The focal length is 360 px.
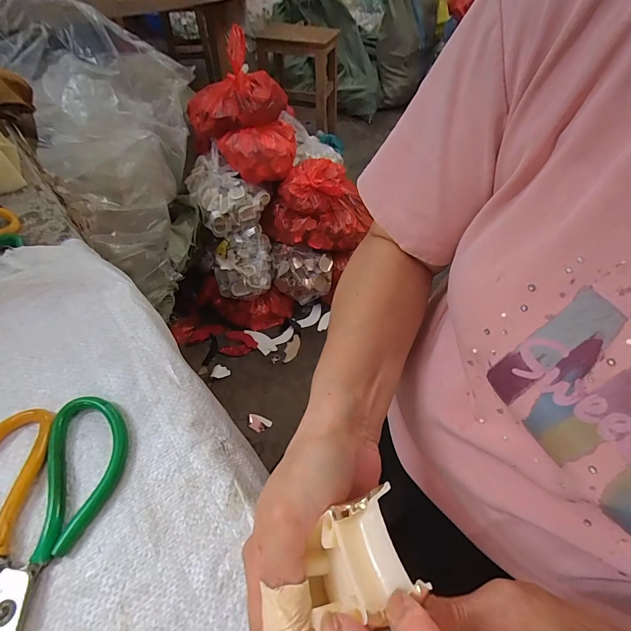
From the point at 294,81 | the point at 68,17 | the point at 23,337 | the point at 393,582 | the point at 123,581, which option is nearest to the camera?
the point at 393,582

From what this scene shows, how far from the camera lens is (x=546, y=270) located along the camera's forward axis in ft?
0.587

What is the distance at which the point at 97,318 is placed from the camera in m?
0.321

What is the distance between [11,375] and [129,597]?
0.196 metres

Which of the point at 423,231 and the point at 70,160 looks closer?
the point at 423,231

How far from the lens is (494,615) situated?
14.2cm

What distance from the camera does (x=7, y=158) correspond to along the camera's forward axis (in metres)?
0.428

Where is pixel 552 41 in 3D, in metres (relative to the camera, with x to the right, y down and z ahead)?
(0.107, -0.125, 0.163)

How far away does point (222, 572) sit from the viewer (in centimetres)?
21.4

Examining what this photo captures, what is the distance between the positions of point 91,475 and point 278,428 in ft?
2.560

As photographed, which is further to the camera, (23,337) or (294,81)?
(294,81)

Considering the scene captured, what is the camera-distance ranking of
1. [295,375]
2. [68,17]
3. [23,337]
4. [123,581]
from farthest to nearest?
[295,375] → [68,17] → [23,337] → [123,581]

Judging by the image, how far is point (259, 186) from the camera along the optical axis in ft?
3.408

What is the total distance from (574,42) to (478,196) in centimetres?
8.0

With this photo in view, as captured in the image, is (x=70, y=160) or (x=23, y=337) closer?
(x=23, y=337)

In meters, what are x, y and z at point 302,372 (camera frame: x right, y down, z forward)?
(-0.041, 0.177, 1.114)

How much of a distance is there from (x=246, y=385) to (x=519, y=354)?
0.939 m

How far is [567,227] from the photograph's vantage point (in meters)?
0.170

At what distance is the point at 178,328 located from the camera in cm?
112.8

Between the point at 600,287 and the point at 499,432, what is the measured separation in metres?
0.103

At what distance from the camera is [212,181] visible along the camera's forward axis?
3.337 ft

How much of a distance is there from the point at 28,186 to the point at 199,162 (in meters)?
0.697

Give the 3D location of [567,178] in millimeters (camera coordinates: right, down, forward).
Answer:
(121, -66, 173)
